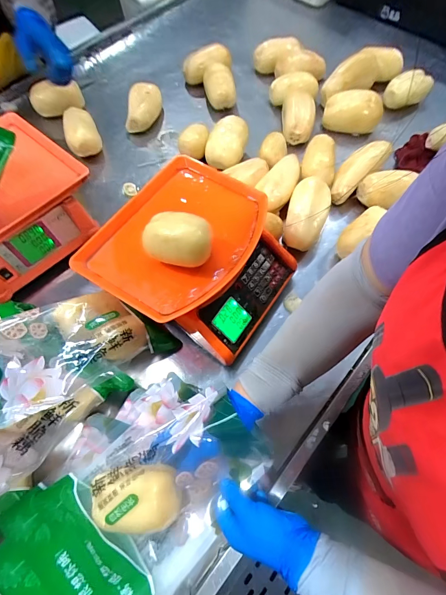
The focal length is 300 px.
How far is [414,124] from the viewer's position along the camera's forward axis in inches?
34.03

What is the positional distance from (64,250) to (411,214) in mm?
597

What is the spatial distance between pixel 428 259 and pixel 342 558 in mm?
303

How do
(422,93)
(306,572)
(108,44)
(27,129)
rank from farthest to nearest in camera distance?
(108,44)
(422,93)
(27,129)
(306,572)

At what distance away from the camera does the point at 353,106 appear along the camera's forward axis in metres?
0.807

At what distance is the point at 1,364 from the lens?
15.47 inches

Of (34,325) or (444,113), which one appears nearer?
(34,325)

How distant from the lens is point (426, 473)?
18.2 cm

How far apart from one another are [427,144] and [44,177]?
793mm

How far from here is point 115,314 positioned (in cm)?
49.1

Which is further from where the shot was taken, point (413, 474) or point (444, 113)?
point (444, 113)

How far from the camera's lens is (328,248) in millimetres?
638

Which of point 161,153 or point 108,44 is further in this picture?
point 108,44

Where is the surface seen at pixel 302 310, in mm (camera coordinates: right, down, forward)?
(99, 20, 374)

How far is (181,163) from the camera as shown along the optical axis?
59.1cm

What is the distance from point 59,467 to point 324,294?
472 mm

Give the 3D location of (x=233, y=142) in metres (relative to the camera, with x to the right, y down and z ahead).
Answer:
(0.026, -0.328, 0.731)

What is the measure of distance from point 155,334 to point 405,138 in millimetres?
859

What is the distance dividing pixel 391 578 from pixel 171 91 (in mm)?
1118

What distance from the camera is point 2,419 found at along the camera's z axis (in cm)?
35.8

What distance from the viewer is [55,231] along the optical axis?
614mm

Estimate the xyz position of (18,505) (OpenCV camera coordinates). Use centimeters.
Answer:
(-27.4, 28.2, 38.6)

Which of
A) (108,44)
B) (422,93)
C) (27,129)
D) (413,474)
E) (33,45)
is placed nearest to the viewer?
(413,474)
